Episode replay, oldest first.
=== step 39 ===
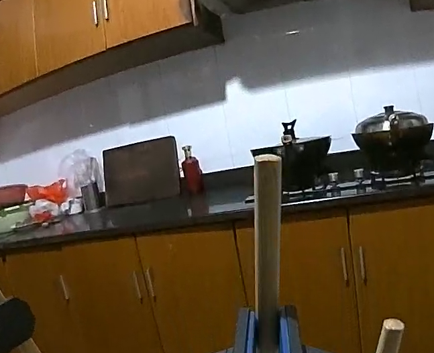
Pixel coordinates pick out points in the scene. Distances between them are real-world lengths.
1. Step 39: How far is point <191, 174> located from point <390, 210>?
0.98 meters
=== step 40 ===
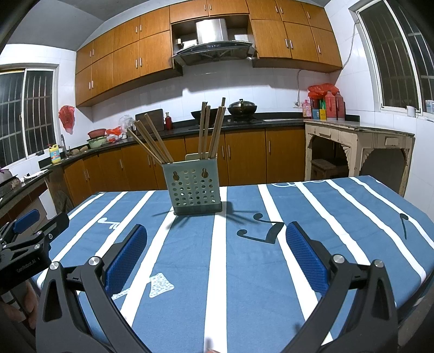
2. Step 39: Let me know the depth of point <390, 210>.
1.20 meters
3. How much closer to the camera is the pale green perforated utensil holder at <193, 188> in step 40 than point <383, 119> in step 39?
1.00 meters
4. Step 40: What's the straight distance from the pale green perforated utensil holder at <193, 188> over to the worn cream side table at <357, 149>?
0.88 meters
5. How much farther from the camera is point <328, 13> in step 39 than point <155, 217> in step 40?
1.31 meters
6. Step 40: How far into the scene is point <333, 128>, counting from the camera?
0.86 meters
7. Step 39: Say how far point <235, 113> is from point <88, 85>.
0.84 meters
